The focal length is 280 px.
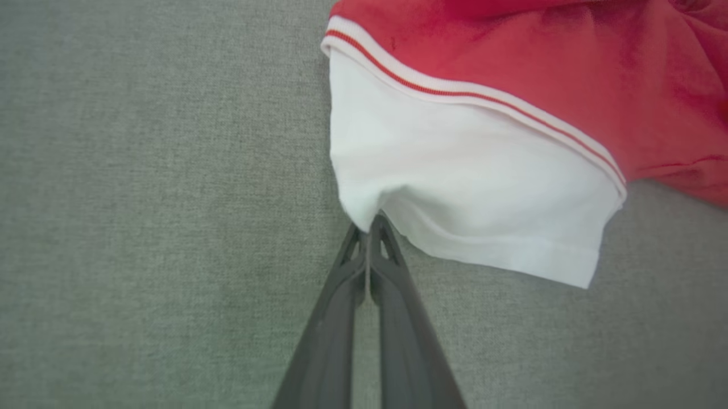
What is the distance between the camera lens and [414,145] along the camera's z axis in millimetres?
121

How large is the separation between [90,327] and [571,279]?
0.206 meters

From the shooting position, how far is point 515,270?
0.430 ft

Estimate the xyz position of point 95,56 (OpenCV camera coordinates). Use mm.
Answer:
(-131, -79, 125)

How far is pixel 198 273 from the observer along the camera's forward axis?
10.8 centimetres

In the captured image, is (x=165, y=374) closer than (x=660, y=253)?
Yes

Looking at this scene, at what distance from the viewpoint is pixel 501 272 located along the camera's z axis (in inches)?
5.11

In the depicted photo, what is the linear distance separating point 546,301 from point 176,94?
0.200m

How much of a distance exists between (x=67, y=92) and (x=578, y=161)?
241 millimetres

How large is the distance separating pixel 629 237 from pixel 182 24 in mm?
267

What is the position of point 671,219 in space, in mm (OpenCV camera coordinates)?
(186, 1, 157)

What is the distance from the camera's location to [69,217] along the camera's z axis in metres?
0.104

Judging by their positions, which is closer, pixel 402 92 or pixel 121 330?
pixel 121 330

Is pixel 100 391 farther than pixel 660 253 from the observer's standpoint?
No

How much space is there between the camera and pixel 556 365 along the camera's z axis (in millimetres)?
126

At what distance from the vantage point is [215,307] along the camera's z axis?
107 mm

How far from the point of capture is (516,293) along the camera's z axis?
128mm

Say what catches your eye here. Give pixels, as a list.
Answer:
- white sleeve (455, 187)
